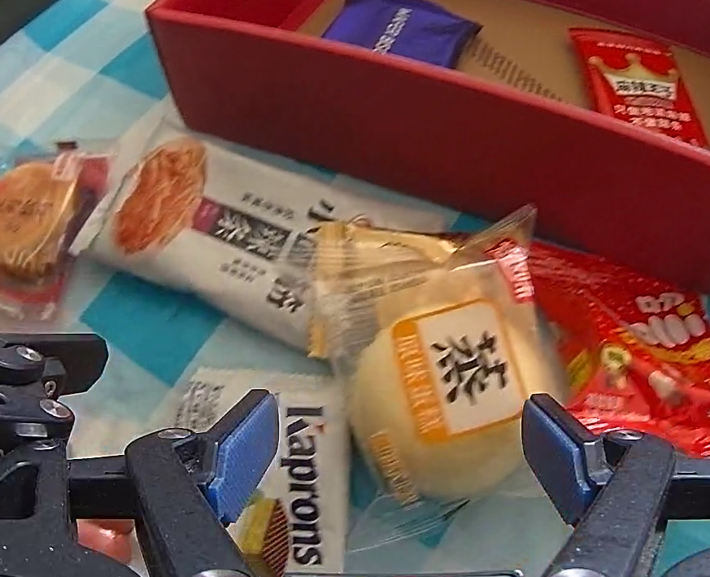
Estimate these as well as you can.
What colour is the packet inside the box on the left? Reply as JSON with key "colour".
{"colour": "purple"}
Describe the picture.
A gripper with blue pads is held over packaged snacks on a checked cloth, with an open box holding more packets behind them.
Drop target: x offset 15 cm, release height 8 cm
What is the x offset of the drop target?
The x offset of the drop target is 15 cm.
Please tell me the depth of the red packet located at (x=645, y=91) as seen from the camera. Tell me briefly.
Maybe 25.9 cm.
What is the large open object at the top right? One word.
Box
